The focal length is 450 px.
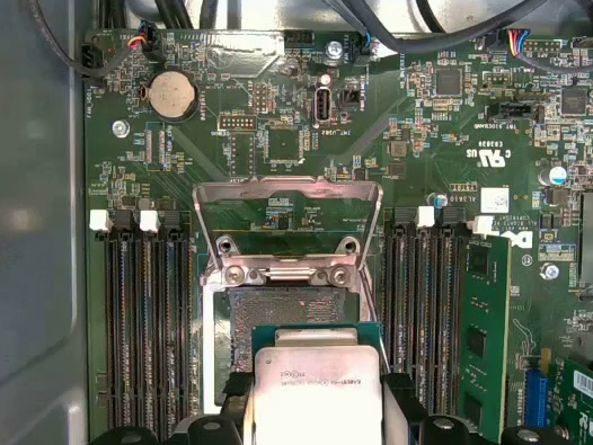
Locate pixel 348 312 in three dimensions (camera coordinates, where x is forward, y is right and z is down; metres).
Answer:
(0.202, 0.024, 0.040)

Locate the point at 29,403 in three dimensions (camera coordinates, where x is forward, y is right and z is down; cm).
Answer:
(16.2, -9.7, 6.6)

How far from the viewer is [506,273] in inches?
6.69

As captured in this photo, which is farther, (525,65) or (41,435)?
(525,65)

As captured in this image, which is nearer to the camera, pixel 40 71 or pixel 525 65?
pixel 40 71

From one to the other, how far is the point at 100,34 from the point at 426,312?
19.1 centimetres

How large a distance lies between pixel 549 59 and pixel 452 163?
6.6 cm

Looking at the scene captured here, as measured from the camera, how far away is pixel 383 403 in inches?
5.90

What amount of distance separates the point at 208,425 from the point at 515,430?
0.244 ft

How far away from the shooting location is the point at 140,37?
176 millimetres

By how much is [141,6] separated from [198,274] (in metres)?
0.130

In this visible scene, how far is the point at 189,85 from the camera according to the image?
19.1 centimetres

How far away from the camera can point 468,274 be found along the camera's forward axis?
19.3 cm

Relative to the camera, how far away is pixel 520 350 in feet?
0.682

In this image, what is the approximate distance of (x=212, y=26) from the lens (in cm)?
21.0

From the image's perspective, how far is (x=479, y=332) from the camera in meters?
0.185

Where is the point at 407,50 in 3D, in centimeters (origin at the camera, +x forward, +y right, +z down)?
(18.6, 4.7, -7.3)

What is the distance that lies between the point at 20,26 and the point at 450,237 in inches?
7.18

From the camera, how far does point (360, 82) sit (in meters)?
0.199

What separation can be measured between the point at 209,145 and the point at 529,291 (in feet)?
0.527
